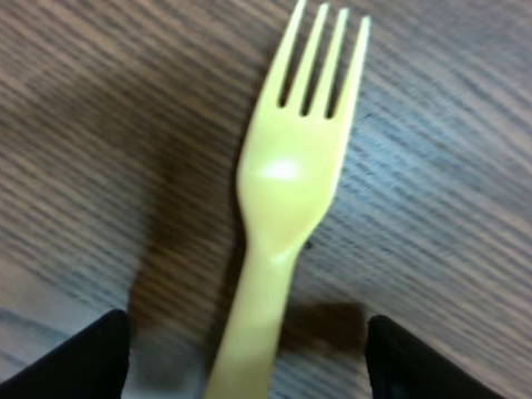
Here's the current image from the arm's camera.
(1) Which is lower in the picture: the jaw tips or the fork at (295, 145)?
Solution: the jaw tips
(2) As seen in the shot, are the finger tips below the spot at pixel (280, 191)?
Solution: yes
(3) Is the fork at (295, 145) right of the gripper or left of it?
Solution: right
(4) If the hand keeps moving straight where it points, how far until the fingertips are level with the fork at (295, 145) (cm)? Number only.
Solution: 1.8
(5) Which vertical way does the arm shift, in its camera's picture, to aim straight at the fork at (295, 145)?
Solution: up
